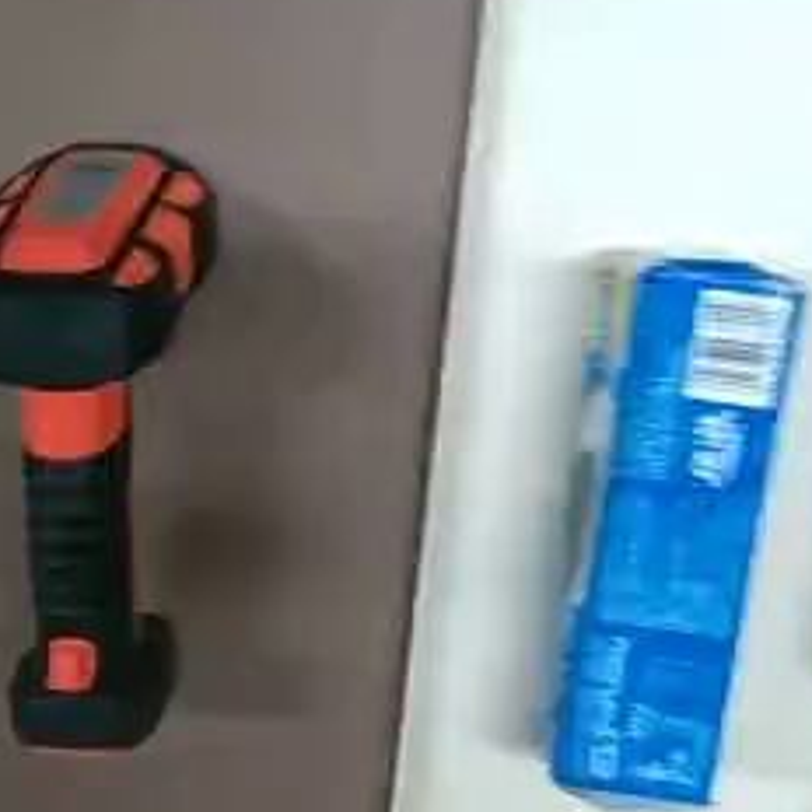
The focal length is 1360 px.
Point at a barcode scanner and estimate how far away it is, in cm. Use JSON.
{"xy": [89, 253], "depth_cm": 40.4}
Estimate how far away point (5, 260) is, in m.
0.402
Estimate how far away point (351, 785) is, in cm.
51.9
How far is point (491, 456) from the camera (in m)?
0.483
